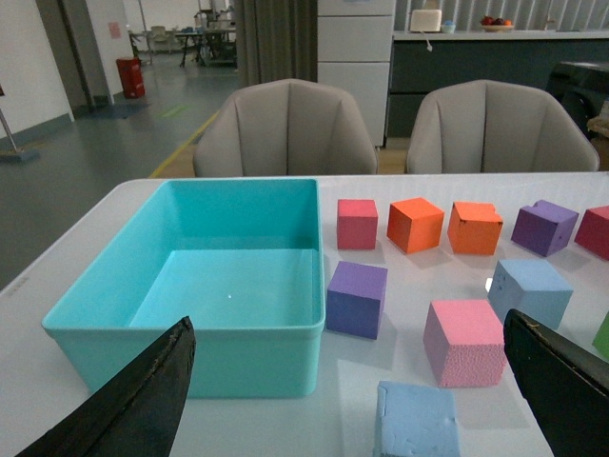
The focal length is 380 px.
### Give a pixel on a white table, and its distance along the optical axis in centimeters.
(86, 238), 65.3 cm

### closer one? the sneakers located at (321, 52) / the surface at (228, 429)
sneakers not found

